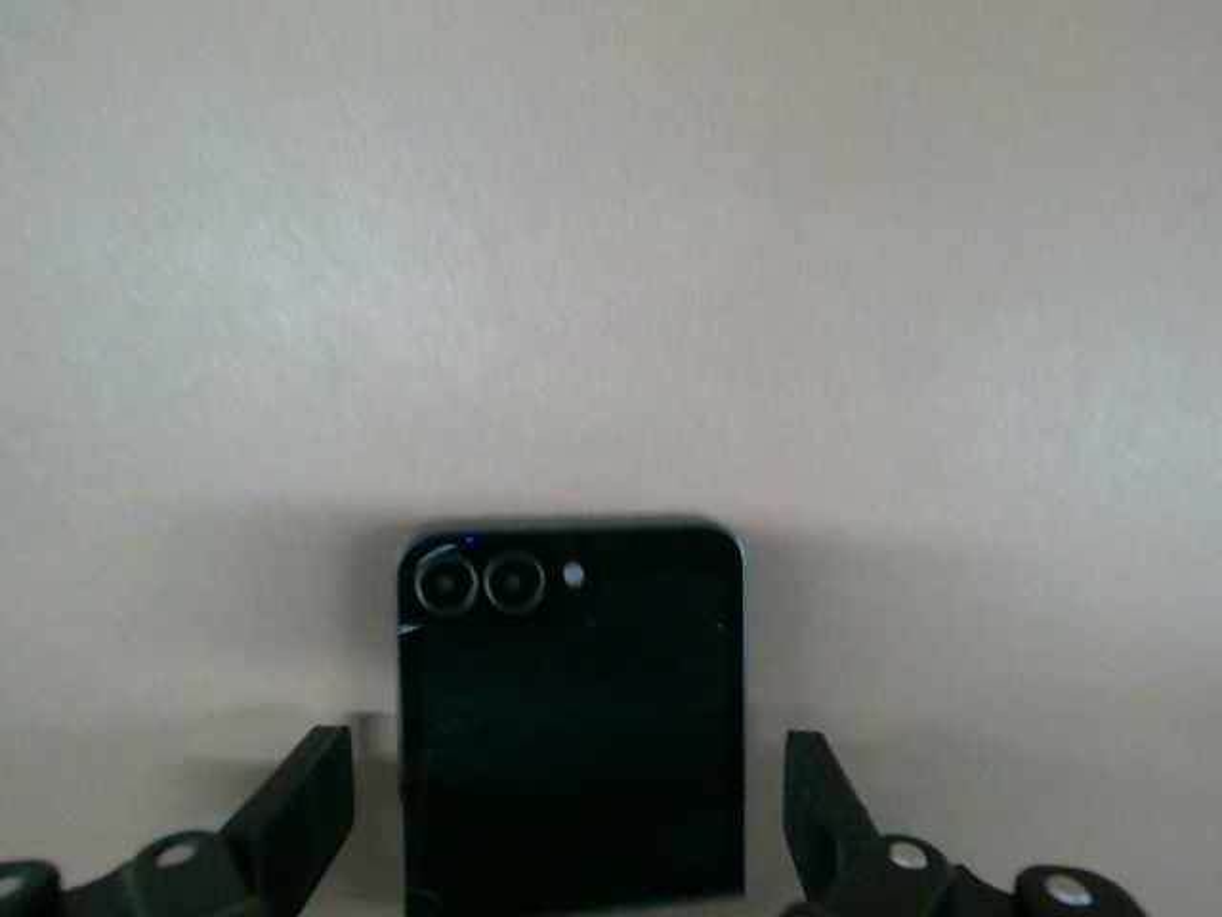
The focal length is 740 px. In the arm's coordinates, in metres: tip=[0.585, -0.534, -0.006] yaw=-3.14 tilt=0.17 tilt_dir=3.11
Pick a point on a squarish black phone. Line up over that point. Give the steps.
Squarish black phone: at (571, 728)
Spot straight below the gripper: (570, 746)
Gap right in the picture: about -0.001 m
Gap up in the picture: about 0.012 m
Picture right, in the arm's axes = (cos(yaw), sin(yaw)) = (cos(-3.14), sin(-3.14)) = (-1.000, -0.002)
Picture up, in the arm's axes = (-sin(yaw), cos(yaw)) = (0.002, -1.000)
Move = gap right * picture right + gap up * picture up = -0.001 * (-1.000, -0.002) + 0.012 * (0.002, -1.000) = (0.001, -0.012) m
Target = tip + move = (0.585, -0.534) + (0.001, -0.012) = (0.586, -0.546) m
Length of the move = sqrt(0.001^2 + (-0.012)^2) = 0.012 m
Lined up before moving (within 0.02 m)? 0.012 < 0.02, so yes
